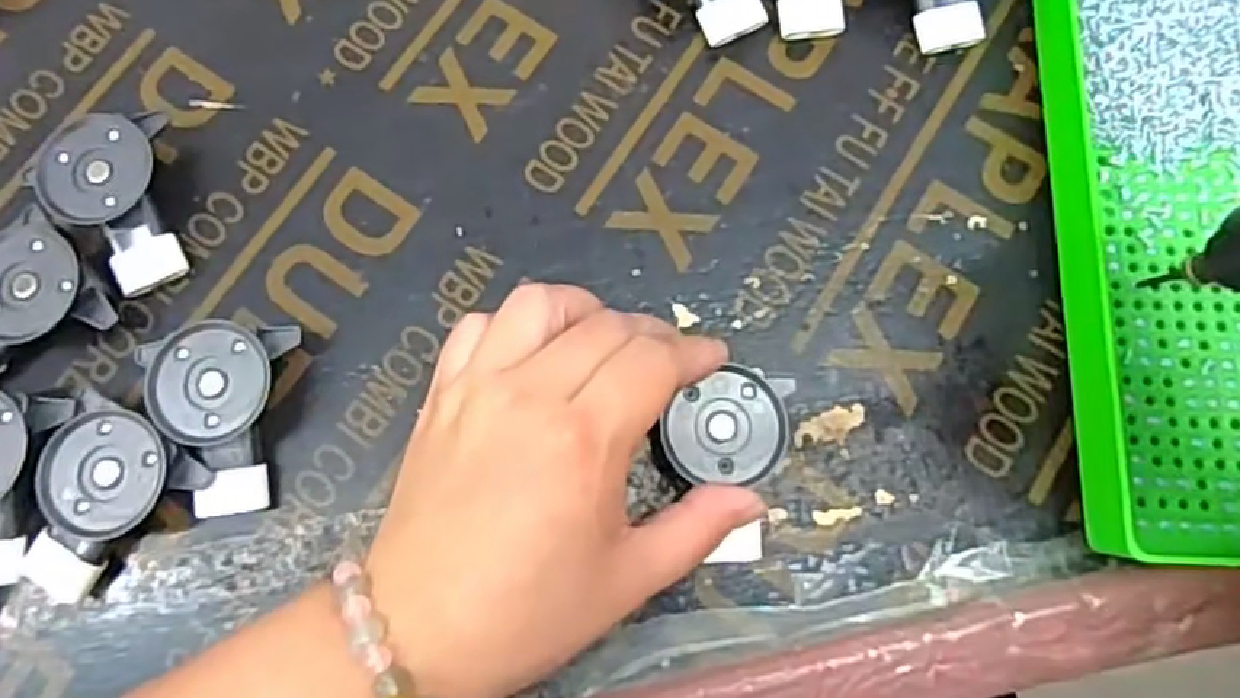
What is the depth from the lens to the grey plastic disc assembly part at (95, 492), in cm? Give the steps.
Opposite edges: (146, 418), (23, 579)
Actual size parallel to the image plane ≈ 7.1 cm
Apparent size = √((146 - 23)² + (579 - 418)²) = 203 px
Focal length ≈ 940 px
Depth = focal length · actual size / apparent size = 940 · 7.1 / 203 = 32.9 cm
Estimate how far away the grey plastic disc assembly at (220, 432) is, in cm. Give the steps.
Opposite edges: (219, 319), (219, 518)
Actual size parallel to the image plane ≈ 7.2 cm
Apparent size = 518 - 319 = 199 px
Depth = focal length · actual size / apparent size = 940 · 7.2 / 199 = 34.0 cm
